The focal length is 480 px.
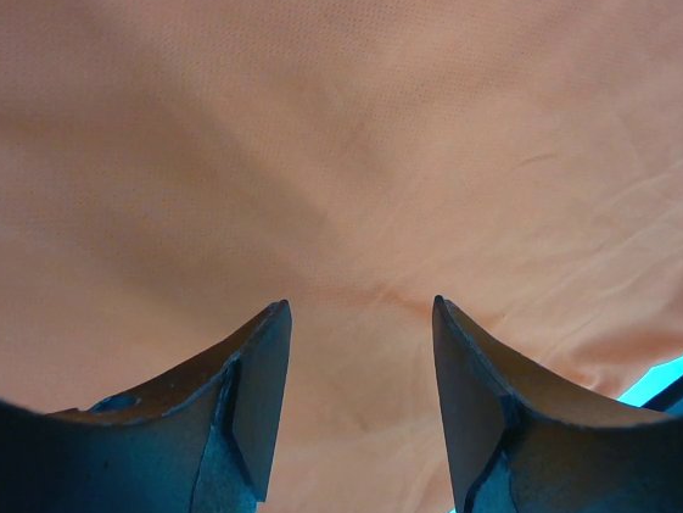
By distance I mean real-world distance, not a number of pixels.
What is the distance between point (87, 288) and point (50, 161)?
45 mm

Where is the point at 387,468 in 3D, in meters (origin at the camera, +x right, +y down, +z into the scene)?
(0.028, 0.126, 0.284)

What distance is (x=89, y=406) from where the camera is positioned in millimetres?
191

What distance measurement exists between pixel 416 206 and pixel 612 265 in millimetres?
133

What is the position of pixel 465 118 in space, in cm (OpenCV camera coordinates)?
(4.6, -5.1, 17.5)

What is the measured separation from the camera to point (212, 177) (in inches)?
6.21

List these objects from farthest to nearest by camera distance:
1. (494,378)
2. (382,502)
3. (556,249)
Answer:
1. (382,502)
2. (556,249)
3. (494,378)

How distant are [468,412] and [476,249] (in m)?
0.124

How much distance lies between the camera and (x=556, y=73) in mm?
177

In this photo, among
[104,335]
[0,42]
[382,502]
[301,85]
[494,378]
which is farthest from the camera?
[382,502]

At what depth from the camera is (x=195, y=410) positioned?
0.071 metres

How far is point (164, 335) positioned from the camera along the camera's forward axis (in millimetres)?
185

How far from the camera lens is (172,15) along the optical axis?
13.0 centimetres

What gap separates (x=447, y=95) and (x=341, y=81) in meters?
0.040

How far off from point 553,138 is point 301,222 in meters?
0.110

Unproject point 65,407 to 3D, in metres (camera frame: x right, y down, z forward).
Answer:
(-0.106, 0.058, 0.187)

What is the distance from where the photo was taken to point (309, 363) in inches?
8.53

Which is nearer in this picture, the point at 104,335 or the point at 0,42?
the point at 0,42

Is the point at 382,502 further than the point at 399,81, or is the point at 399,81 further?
the point at 382,502

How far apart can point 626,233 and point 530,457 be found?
22.0 cm

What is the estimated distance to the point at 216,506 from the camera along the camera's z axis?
0.078 meters

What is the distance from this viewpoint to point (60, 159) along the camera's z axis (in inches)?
5.55
